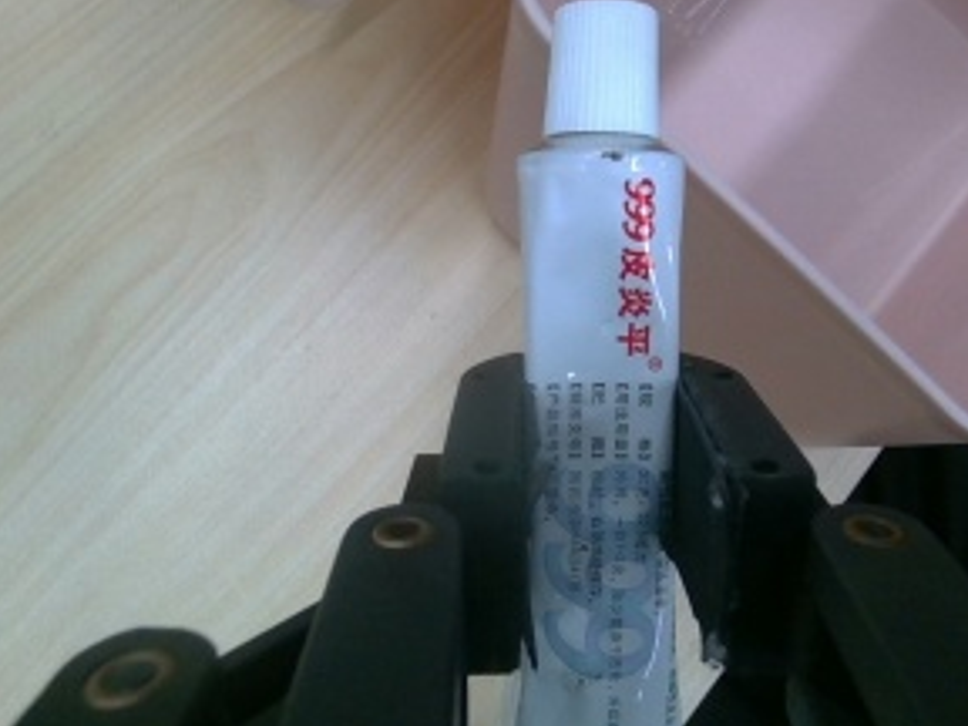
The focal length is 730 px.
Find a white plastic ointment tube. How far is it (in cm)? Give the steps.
Location: (599, 304)
Edge pixels: (530, 386), (678, 387)
Size in the image = sqrt((678 - 530)^2 + (387 - 386)^2) = 148 px
Real size: about 1.9 cm
Distance from the camera = focal length * real size / size in the image = 730 * 1.9 / 148 = 9.4 cm
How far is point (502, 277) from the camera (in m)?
0.266
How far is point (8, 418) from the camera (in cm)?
23.3
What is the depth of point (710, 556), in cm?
8.1
